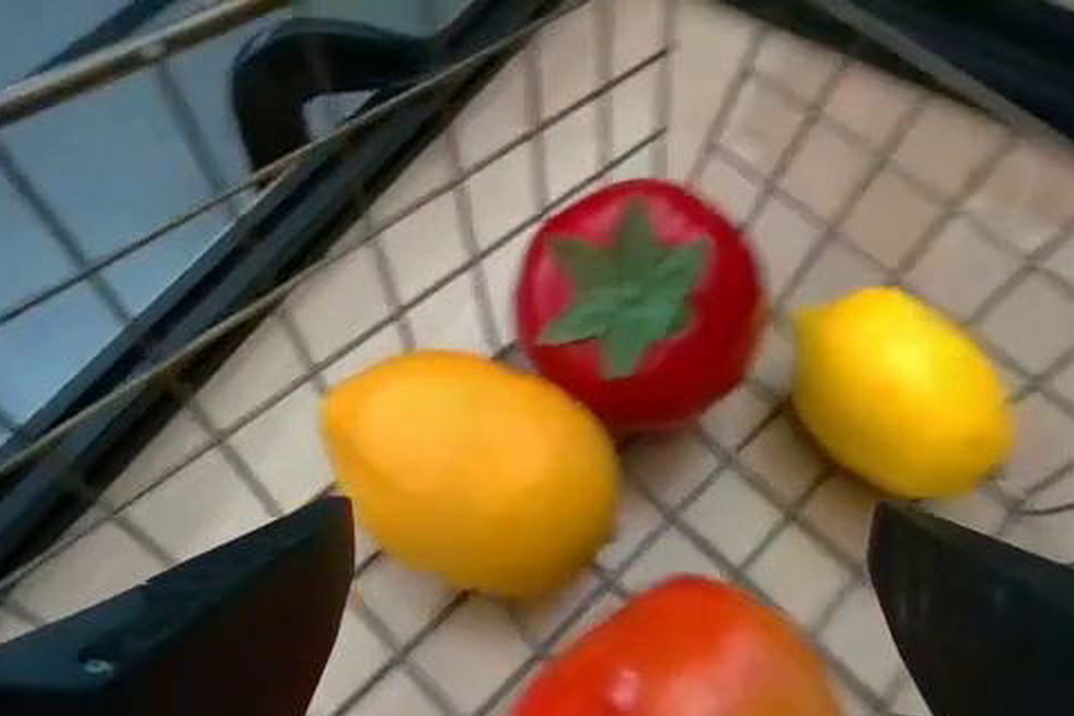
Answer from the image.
How wide does the hand have to open to take the red tomato near column 636, row 302 (millimeters)? Just the number.
68

Estimate the camera's range to the yellow lemon near column 469, row 471. Answer in millimeters. Just the number.
169

